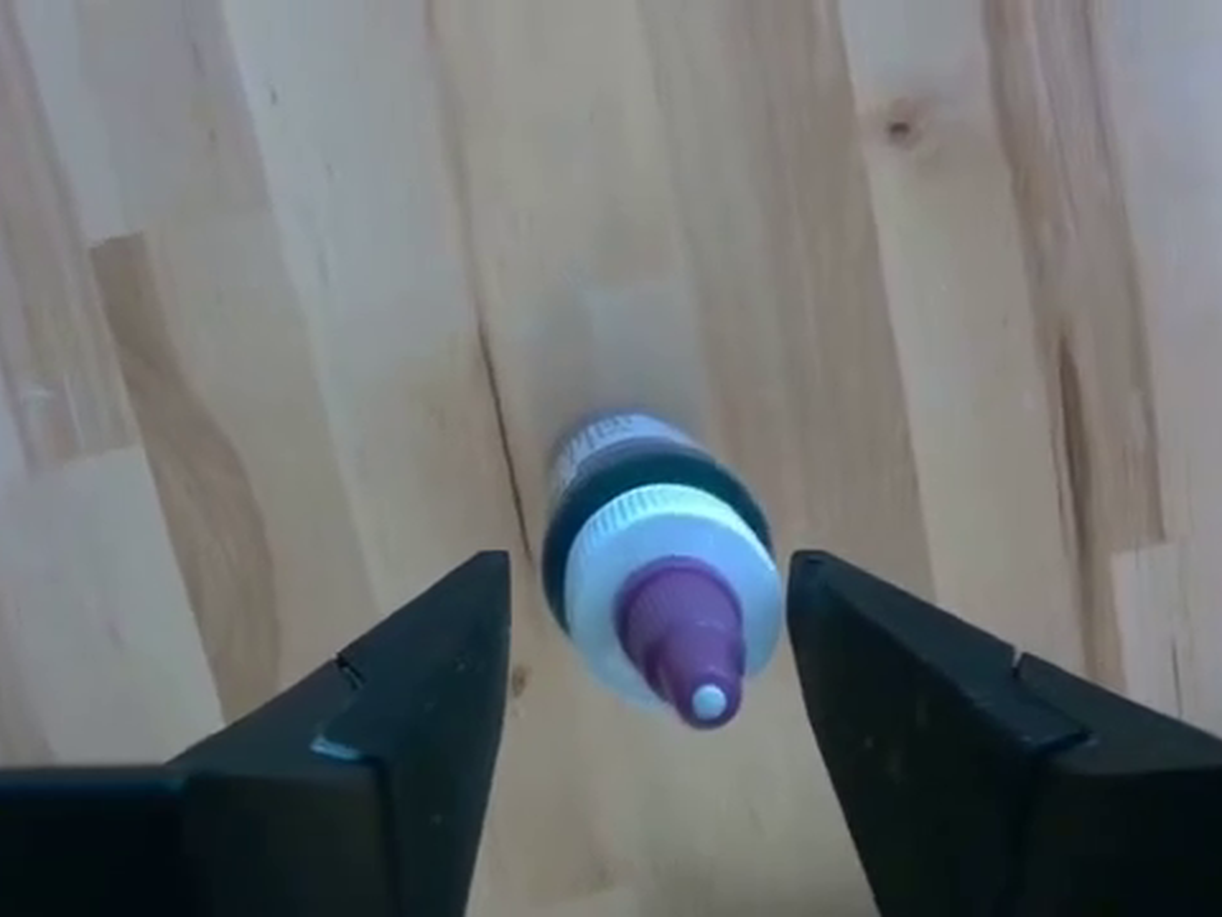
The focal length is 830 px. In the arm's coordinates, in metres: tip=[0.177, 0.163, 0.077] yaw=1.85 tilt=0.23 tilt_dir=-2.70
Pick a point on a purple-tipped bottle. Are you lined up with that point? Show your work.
Purple-tipped bottle: at (655, 584)
Where the gripper would land: (670, 599)
Error right in the picture ≈ -0.002 m
Error up in the picture ≈ 0.005 m
Picture right, in the arm's axes = (cos(yaw), sin(yaw)) = (cos(1.85), sin(1.85)) = (-0.276, 0.961)
Picture up, in the arm's axes = (-sin(yaw), cos(yaw)) = (-0.961, -0.276)
Move = error right × picture right + error up × picture up = -0.002 × (-0.276, 0.961) + 0.005 × (-0.961, -0.276) = (-0.004, -0.003) m
New position = tip + move = (0.177, 0.163) + (-0.004, -0.003) = (0.173, 0.160) m
Distance to move = √((-0.004)² + (-0.003)²) = 0.005 m
Lined up (within 0.02 m)? 0.005 < 0.02, so yes
